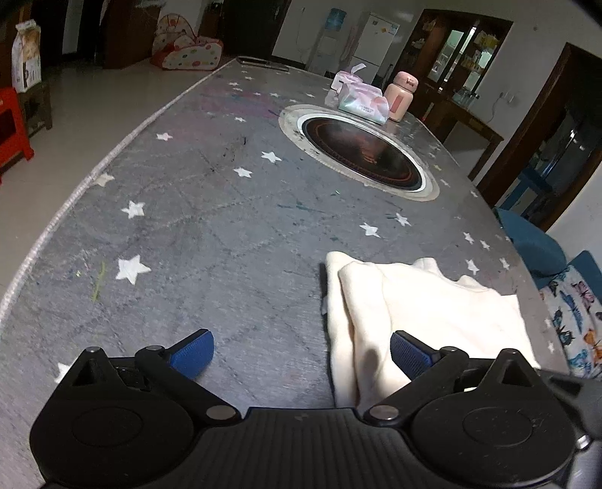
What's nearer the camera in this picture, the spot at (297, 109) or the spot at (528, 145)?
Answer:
Going with the spot at (297, 109).
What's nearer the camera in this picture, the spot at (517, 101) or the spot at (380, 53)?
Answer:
Going with the spot at (517, 101).
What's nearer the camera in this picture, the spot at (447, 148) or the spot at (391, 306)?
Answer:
Going with the spot at (391, 306).
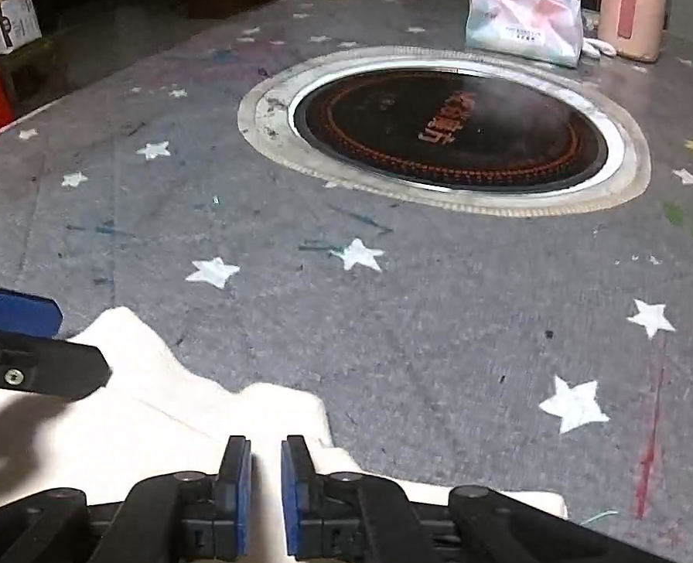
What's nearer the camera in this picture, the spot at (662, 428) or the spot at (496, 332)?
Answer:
Going with the spot at (662, 428).
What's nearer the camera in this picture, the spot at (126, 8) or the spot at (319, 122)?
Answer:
Going with the spot at (319, 122).
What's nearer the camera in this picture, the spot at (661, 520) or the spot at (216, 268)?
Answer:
Going with the spot at (661, 520).
